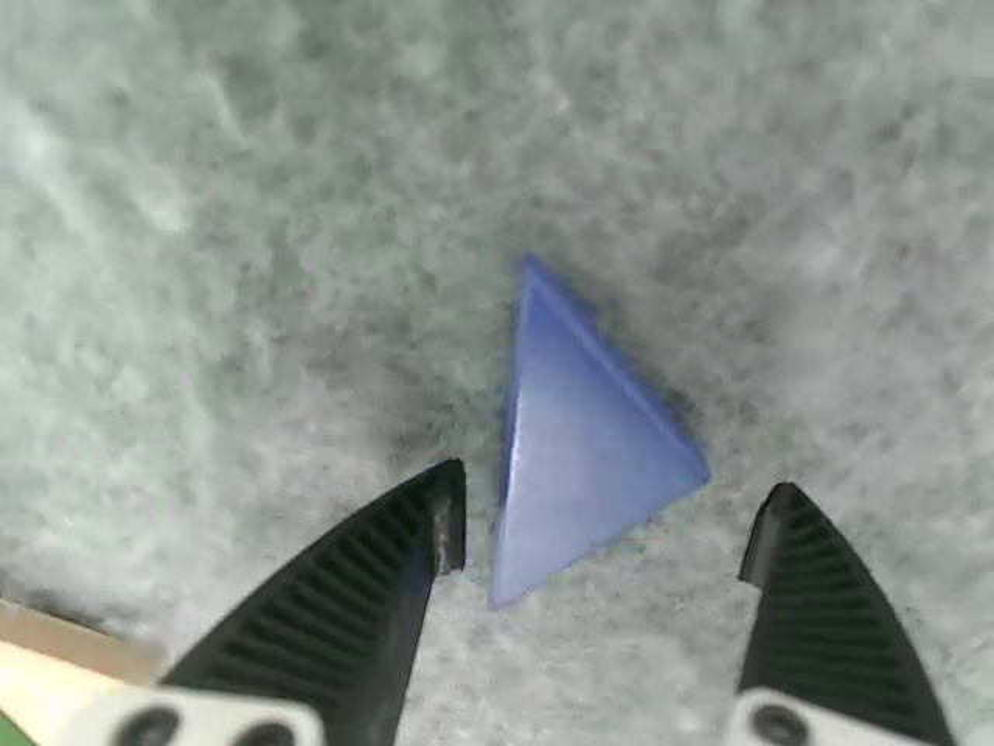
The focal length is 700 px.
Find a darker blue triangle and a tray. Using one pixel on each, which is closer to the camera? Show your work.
Darker blue triangle: at (583, 443), depth ≈ 11.5 cm
Tray: at (55, 644), depth ≈ 14.3 cm
Compare the depths: 11.5 < 14.3
Closer: darker blue triangle
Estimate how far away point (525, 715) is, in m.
0.157
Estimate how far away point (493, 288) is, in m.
0.109
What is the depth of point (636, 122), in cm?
9.7
